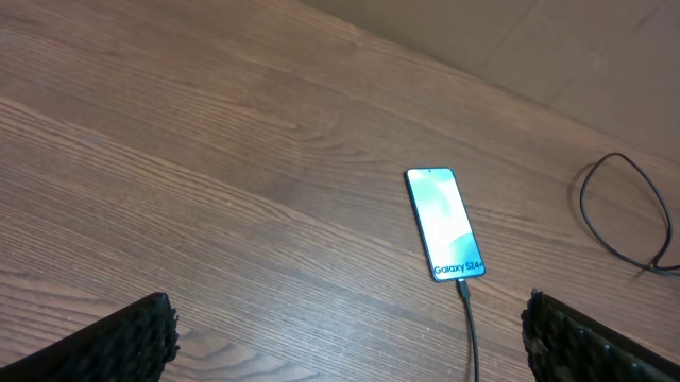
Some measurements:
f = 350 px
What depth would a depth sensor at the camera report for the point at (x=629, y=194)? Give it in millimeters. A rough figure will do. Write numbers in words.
five hundred eighty-five millimetres
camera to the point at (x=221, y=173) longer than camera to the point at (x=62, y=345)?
yes
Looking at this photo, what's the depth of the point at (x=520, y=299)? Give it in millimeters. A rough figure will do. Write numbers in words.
four hundred forty-four millimetres
